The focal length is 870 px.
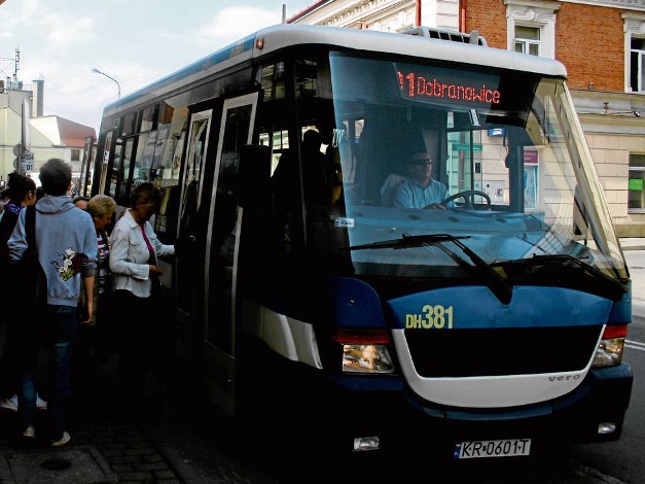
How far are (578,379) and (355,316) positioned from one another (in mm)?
1422

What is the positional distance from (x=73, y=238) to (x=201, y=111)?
196 cm

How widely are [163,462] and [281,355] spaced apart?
4.20 ft

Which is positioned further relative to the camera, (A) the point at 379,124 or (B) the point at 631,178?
(B) the point at 631,178

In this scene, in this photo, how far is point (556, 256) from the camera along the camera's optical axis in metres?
5.07

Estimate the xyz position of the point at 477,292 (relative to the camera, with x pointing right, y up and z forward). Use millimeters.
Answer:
(859, -282, 4783)

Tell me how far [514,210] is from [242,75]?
83.9 inches

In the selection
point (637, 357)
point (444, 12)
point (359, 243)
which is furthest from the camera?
point (444, 12)

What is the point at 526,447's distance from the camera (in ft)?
16.0

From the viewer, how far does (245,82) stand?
6.03 metres

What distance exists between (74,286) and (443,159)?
2.52 metres

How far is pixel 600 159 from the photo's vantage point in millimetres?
29550

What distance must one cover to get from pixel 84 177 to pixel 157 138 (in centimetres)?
738

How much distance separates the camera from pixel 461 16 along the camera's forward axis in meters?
27.0

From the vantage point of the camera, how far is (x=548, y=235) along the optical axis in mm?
5301

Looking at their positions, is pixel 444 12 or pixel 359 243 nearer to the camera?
pixel 359 243

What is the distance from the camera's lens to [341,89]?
5.07 metres

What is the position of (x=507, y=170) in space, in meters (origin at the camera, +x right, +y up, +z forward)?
(1.24, 0.48, 5.78)

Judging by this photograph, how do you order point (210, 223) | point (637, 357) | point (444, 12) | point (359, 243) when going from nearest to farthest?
1. point (359, 243)
2. point (210, 223)
3. point (637, 357)
4. point (444, 12)

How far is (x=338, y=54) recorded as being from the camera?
514 cm

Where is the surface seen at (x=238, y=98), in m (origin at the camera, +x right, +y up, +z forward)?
(-0.60, 1.02, 6.17)

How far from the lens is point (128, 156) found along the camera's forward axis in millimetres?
10749

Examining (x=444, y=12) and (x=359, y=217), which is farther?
(x=444, y=12)
